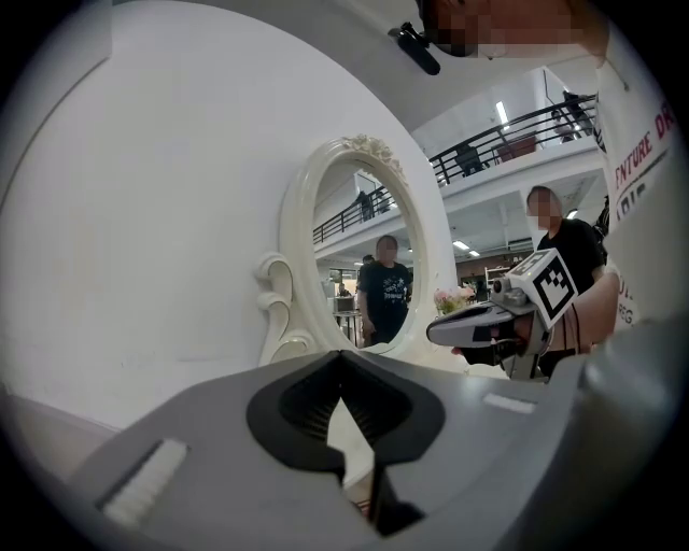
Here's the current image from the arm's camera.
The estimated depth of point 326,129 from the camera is 385 mm.
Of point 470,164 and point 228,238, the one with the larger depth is point 470,164.
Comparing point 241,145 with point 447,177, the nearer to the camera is point 241,145.
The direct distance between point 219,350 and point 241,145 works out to 396 mm.
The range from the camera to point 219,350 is 212 mm.
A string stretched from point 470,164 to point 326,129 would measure 3825 mm.
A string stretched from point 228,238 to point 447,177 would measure 3845 mm.
